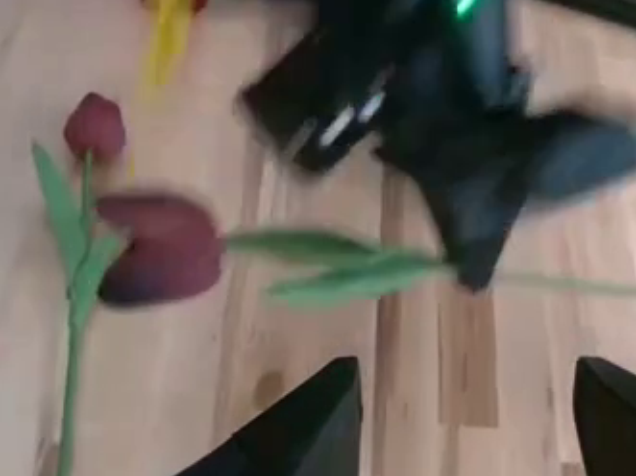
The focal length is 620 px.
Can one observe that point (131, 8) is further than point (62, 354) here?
Yes

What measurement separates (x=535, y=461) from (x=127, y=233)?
300 millimetres

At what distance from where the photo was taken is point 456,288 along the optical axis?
0.444 meters

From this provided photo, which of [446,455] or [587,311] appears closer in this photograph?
[446,455]

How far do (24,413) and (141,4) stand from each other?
12.48 inches

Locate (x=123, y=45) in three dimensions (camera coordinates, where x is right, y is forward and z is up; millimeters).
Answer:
(-138, 494, 140)

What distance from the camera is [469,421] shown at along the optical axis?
39.5 centimetres

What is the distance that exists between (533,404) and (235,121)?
29.6cm

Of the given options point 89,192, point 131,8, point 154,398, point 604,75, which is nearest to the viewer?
point 154,398

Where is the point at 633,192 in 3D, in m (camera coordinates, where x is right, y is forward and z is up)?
(0.284, 0.527, 0.042)

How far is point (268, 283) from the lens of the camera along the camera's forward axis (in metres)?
0.419

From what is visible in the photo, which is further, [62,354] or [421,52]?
[62,354]

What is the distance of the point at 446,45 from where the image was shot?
0.759ft

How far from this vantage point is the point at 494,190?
0.208 meters

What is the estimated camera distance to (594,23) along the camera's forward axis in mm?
634

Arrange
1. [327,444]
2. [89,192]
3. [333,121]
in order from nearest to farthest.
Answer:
[327,444], [333,121], [89,192]

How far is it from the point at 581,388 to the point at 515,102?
0.561 feet

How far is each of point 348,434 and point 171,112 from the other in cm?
41.7

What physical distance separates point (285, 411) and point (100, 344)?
326 mm

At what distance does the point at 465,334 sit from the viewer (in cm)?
42.6

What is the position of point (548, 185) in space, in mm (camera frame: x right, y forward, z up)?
(73, 190, 17)

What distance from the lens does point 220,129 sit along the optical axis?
1.553 feet

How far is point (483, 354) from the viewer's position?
0.421 meters
